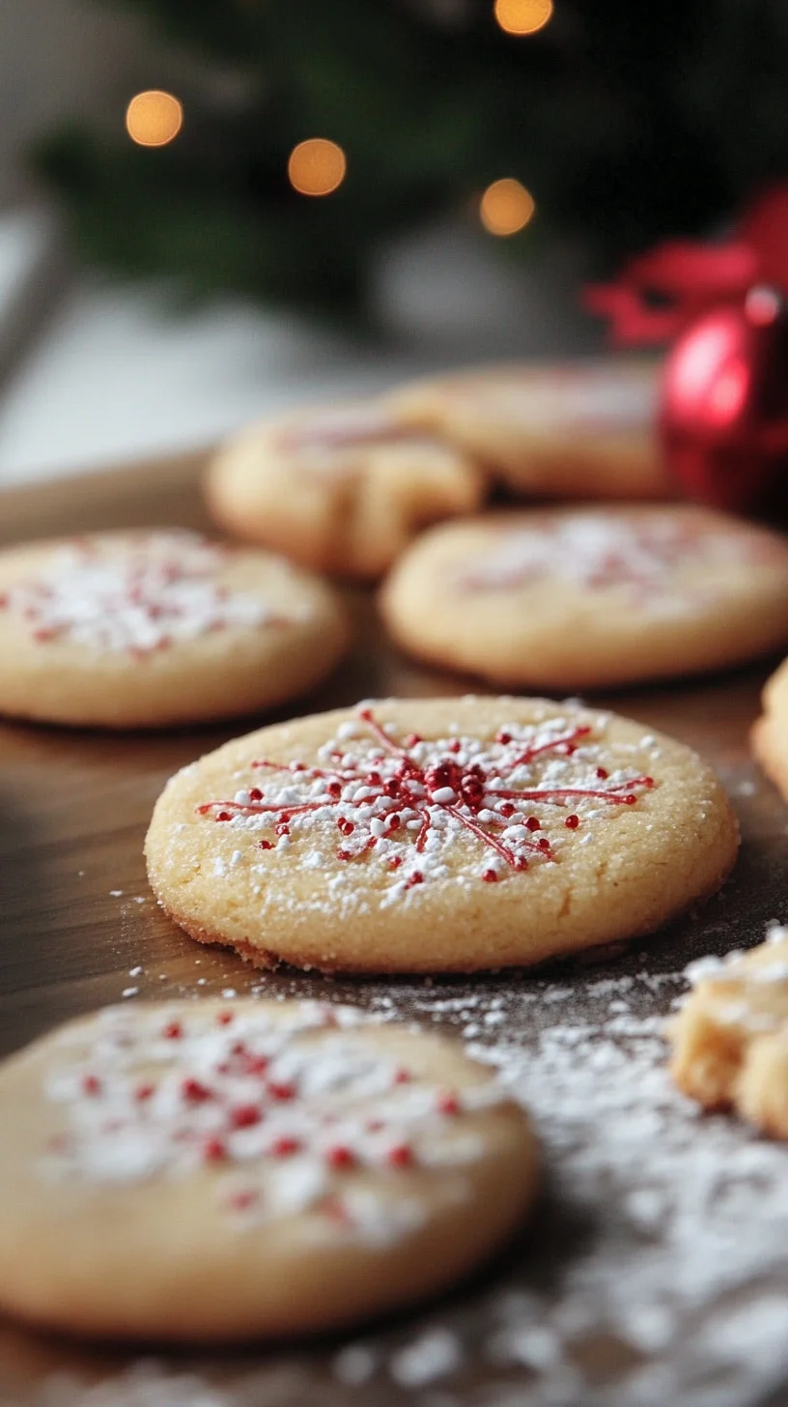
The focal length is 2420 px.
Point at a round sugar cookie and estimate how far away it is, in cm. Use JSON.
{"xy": [436, 838], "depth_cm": 28.8}
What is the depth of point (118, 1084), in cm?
24.5
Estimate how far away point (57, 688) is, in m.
0.339
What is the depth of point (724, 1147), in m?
0.250
